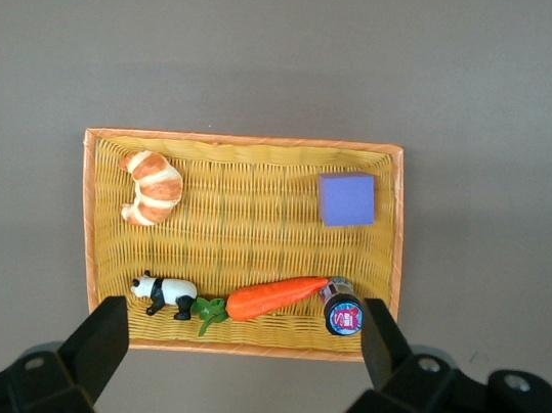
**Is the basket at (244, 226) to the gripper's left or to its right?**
That's left.

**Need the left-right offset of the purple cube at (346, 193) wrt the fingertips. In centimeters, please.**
10.4 centimeters right, more or less.

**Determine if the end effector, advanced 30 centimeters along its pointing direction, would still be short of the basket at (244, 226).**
Yes

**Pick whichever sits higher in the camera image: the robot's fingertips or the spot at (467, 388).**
In the camera image, the robot's fingertips appear higher than the spot at (467, 388).

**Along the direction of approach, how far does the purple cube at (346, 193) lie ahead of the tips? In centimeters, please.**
The purple cube at (346, 193) is 32.2 centimeters ahead.

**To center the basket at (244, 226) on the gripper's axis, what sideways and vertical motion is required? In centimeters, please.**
The gripper should go 2.6 centimeters left and 4.7 centimeters down.

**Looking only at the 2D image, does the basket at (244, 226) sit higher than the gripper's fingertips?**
Yes.

